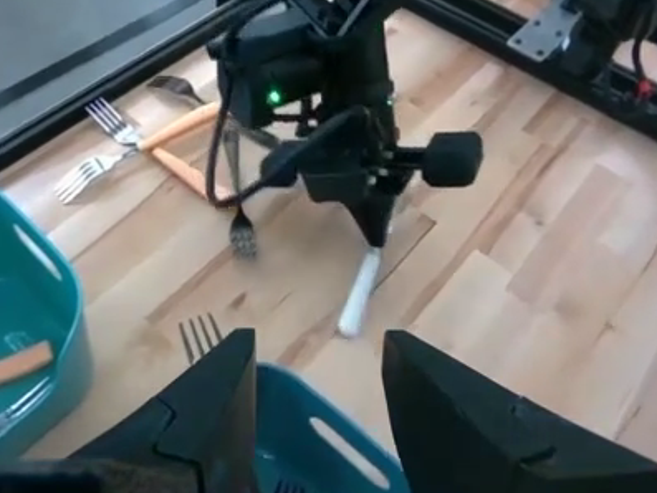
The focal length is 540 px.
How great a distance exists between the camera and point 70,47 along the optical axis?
6.135 ft

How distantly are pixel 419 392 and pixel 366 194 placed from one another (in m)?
0.331

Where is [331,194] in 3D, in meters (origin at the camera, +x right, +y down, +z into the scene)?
(0.001, -0.040, 0.413)

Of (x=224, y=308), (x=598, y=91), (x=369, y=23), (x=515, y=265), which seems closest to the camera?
(x=369, y=23)

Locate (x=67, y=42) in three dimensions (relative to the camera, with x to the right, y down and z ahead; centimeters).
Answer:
(-96.1, -75.2, 188.5)

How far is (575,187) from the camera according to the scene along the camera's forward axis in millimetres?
601

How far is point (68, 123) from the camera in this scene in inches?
21.63

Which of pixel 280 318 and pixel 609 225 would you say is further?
pixel 609 225

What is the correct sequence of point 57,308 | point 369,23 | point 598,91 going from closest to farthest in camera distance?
point 369,23, point 57,308, point 598,91

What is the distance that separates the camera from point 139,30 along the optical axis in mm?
1967

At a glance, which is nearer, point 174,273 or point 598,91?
point 174,273

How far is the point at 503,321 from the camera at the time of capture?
0.497m

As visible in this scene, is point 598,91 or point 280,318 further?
point 598,91

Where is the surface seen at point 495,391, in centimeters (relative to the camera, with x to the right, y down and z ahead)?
(2.4, 2.1, 7.9)

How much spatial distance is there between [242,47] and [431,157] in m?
0.162

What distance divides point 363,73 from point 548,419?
0.369m

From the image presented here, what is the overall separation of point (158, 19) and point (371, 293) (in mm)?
1911

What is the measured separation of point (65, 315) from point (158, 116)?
26.4 cm

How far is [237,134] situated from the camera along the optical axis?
0.573 metres

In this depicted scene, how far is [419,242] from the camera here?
21.04 inches

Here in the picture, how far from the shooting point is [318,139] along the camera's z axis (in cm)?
40.5

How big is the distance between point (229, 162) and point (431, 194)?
21.2 centimetres

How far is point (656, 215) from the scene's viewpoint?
1.944ft
